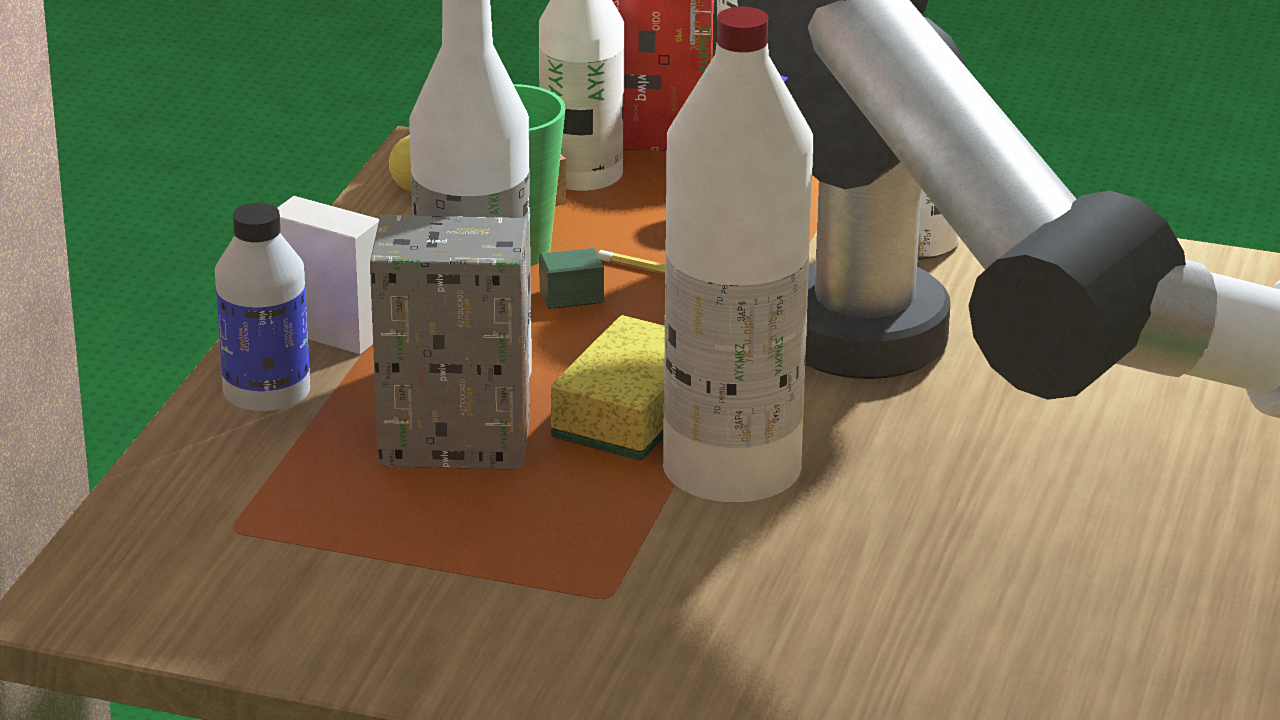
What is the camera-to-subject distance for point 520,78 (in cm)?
457.4

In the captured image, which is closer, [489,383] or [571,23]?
[489,383]

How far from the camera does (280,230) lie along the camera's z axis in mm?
2103

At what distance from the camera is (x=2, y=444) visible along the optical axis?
8.554 ft

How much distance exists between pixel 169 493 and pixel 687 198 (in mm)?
383

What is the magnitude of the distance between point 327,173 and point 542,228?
2.059 m

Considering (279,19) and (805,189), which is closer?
(805,189)

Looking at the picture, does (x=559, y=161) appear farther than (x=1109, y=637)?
Yes

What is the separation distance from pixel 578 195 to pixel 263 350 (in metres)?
0.367

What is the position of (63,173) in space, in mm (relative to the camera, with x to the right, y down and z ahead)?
(-760, -246, 4315)

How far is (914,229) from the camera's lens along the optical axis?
216.4cm

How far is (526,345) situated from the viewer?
207.7 cm

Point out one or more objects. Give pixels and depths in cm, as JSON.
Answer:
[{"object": "box", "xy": [451, 341], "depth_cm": 202.9}]

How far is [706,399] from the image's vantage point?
2012mm

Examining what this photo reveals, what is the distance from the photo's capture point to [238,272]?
6.869ft

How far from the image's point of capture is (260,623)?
1930 millimetres

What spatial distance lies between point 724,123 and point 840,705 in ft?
1.142

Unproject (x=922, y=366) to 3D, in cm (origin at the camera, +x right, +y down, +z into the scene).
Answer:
(18.8, 0.4, 218.3)
